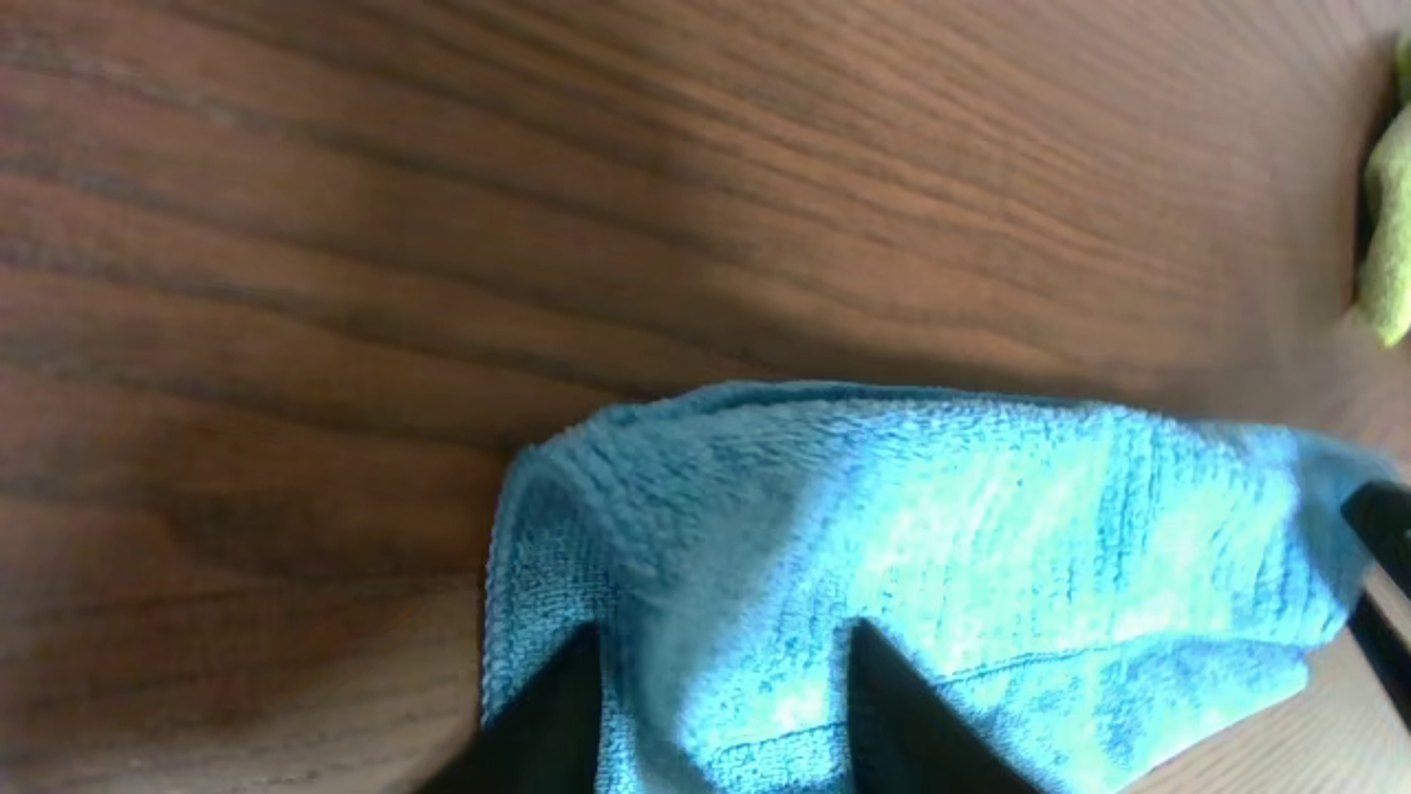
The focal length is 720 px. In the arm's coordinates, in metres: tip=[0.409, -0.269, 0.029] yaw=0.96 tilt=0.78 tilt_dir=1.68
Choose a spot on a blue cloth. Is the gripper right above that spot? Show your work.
Blue cloth: at (1099, 559)
Spot straight below the gripper: (630, 618)
Gap right in the image ≈ 0.139 m
Gap up in the image ≈ -0.005 m (measured in the arm's xy plane; from this camera angle, the point appears above the landing spot)
Image right, in the arm's axes = (cos(yaw), sin(yaw)) = (cos(0.96), sin(0.96)) = (0.574, 0.819)
Image up, in the arm's axes = (-sin(yaw), cos(yaw)) = (-0.819, 0.574)
Move = gap right × image right + gap up × image up = 0.139 × (0.574, 0.819) + (-0.005) × (-0.819, 0.574) = (0.084, 0.111) m
Target = tip + move = (0.409, -0.269) + (0.084, 0.111) = (0.493, -0.158) m
Length of the move = √(0.084² + 0.111²) = 0.139 m
Lined up (within 0.02 m)? 0.139 ≥ 0.02, so no
